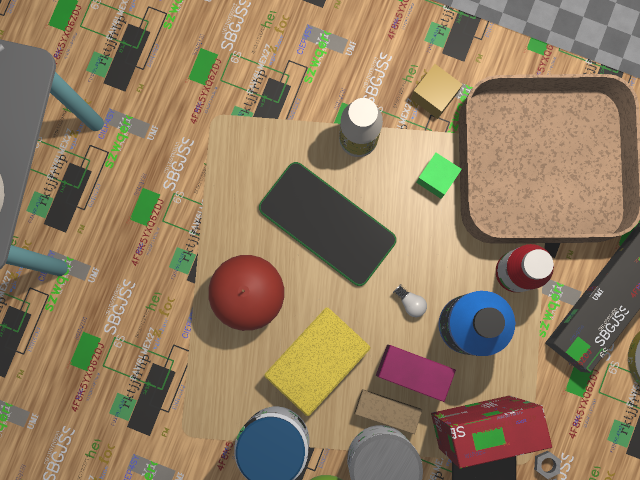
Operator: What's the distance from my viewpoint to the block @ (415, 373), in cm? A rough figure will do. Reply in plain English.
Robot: Somewhere near 105 cm.
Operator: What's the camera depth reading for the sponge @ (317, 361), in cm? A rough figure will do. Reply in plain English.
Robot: Roughly 108 cm.
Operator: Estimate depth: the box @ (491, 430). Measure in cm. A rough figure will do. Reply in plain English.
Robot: About 94 cm from the camera.
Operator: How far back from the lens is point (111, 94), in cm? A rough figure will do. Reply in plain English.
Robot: Point (111, 94) sits about 114 cm away.
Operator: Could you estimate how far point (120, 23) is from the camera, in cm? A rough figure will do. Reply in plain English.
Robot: About 115 cm from the camera.
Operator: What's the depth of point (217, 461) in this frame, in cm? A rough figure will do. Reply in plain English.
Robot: The depth is 110 cm.
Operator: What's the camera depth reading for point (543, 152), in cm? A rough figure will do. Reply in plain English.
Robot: It's about 113 cm away.
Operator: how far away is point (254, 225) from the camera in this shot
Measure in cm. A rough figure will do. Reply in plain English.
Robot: Looks like 113 cm.
